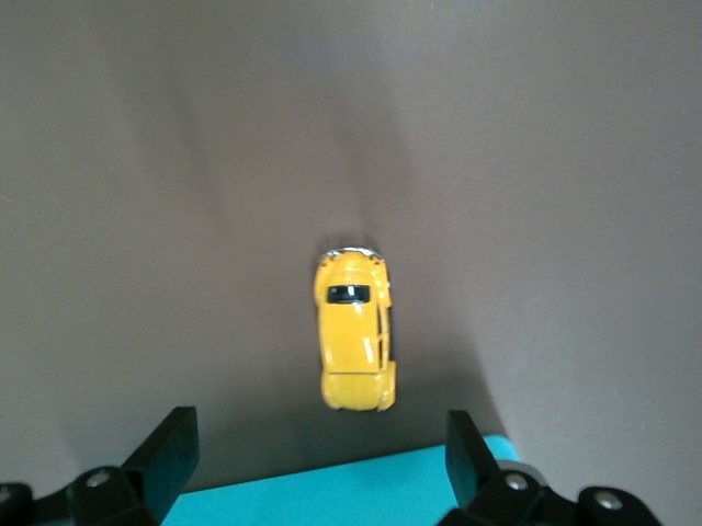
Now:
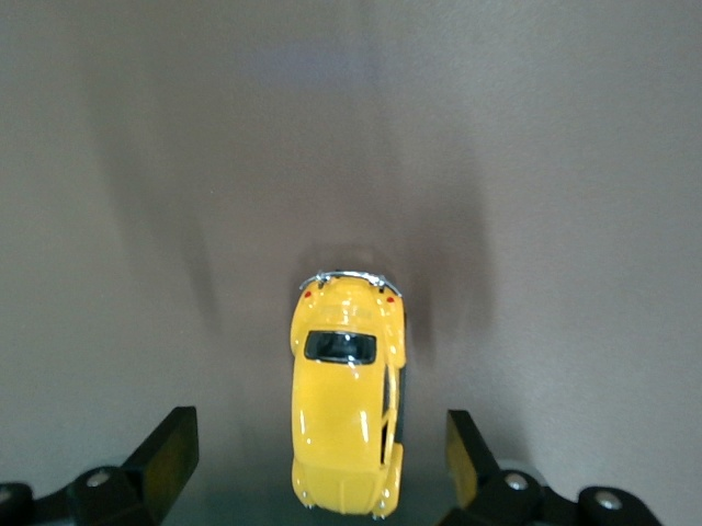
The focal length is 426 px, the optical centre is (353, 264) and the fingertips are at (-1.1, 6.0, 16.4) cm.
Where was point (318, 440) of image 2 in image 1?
[338, 354]
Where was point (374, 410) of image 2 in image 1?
[372, 331]
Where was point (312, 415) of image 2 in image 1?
[332, 338]
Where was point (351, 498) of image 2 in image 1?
[362, 397]
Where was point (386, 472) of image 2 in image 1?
[385, 377]
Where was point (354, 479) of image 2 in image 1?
[363, 382]
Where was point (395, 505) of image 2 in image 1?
[393, 401]
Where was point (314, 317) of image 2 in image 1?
[329, 278]
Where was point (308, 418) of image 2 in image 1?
[331, 340]
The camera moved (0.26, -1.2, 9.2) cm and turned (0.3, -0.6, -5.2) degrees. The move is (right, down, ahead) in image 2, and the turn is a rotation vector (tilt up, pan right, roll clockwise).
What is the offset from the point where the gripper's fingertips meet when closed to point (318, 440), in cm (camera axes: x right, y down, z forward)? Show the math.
Match in image 1: (338, 354)
Lens distortion: small
Corrected for the turn = (338, 354) rotated by (-0.3, 0.6, 5.2) degrees = (334, 355)
Disparity in y = 355 - 440 = -85 px
Pixels from centre = 355 - 264 = 91 px
Depth = (focal length · move down - pixels from centre · move ahead) / disparity = (426 · (-1.2) - 91 · 9.2) / (-85) = (-511.2 - 837.2) / (-85) = -1348.4 / (-85) = 15.9 cm
Right of the camera = (x - centre x) · depth / focal length = (318 - 353) · 15.9 / 426 = -1.3 cm
Down from the camera = (y - centre y) · depth / focal length = (440 - 264) · 15.9 / 426 = 6.6 cm
Offset = (right, down, depth) - fingertips = (-1.3, 6.6, 15.9) - (-1.1, 6.0, 16.4) = (-0.2, 0.6, -0.5) cm
Between the fingers? yes
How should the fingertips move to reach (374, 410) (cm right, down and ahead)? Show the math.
Match in image 1: (372, 331)
Lens distortion: small
Corrected for the turn = (372, 331) rotated by (-0.3, 0.6, 5.2) degrees = (370, 335)
Disparity in y = 335 - 410 = -75 px
Pixels from centre = 335 - 264 = 71 px
Depth = (focal length · move down - pixels from centre · move ahead) / disparity = (426 · (-1.2) - 71 · 9.2) / (-75) = (-511.2 - 653.2) / (-75) = -1164.4 / (-75) = 15.5 cm
Right of the camera = (x - centre x) · depth / focal length = (374 - 353) · 15.5 / 426 = 0.8 cm
Down from the camera = (y - centre y) · depth / focal length = (410 - 264) · 15.5 / 426 = 5.3 cm
Offset = (right, down, depth) - fingertips = (0.8, 5.3, 15.5) - (-1.1, 6.0, 16.4) = (1.9, -0.7, -0.9) cm
Between the fingers? yes
